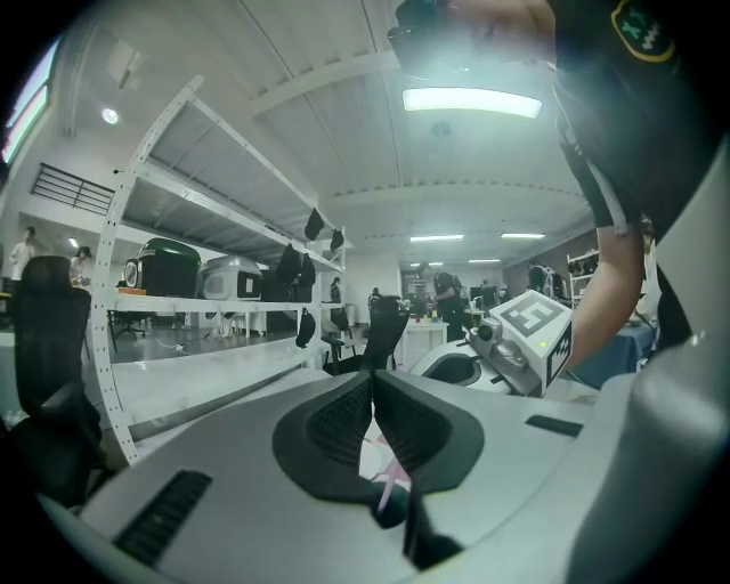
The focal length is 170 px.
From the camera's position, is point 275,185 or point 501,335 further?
point 275,185

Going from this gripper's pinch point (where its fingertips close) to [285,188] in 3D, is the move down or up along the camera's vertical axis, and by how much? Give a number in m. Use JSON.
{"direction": "up", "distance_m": 0.778}

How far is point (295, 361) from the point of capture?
109.3 centimetres

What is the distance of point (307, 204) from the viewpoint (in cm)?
129.8

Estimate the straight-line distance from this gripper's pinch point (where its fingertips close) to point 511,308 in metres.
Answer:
0.171

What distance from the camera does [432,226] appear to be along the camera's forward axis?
12.835ft

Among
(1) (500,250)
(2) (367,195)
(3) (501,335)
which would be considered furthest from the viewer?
(1) (500,250)

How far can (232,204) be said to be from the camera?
3.730 ft

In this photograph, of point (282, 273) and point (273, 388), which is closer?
point (282, 273)

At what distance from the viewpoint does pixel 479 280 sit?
5403 millimetres

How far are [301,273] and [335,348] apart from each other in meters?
0.643

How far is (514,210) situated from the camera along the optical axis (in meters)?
2.736

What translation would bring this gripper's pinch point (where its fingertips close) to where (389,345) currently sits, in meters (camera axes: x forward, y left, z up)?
(1.210, -0.172, -0.379)

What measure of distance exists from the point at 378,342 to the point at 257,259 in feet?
4.385

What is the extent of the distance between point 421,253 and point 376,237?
163.8 cm

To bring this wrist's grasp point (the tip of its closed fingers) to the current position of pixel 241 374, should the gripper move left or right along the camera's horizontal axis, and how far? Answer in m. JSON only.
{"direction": "left", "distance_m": 0.669}

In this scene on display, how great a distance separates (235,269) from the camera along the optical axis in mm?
755

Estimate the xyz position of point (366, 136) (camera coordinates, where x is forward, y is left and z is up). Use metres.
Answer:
(1.591, 0.001, 1.781)

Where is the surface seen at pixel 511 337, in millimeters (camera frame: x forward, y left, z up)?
(143, -148, -48)

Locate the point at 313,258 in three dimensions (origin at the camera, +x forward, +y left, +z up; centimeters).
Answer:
(139.4, 45.0, 27.0)

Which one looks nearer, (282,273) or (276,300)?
(282,273)

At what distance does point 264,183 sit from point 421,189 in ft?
8.004

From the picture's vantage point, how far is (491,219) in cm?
328.6

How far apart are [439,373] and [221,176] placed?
147.8 centimetres

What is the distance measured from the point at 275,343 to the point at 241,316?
8.819ft

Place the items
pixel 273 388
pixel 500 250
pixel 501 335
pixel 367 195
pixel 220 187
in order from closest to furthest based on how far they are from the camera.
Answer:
pixel 501 335 < pixel 220 187 < pixel 273 388 < pixel 367 195 < pixel 500 250

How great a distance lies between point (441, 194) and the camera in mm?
2498
